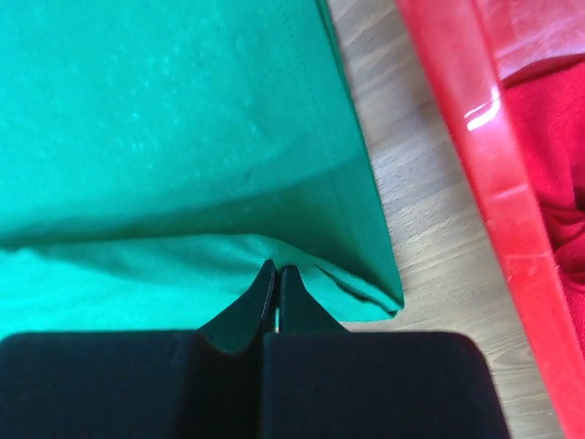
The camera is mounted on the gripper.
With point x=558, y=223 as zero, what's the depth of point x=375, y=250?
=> 5.0cm
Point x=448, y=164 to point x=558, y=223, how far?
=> 5.1cm
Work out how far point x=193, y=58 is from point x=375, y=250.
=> 13.2cm
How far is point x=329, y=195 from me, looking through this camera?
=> 18.4cm
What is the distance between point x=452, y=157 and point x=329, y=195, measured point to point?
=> 6.0cm
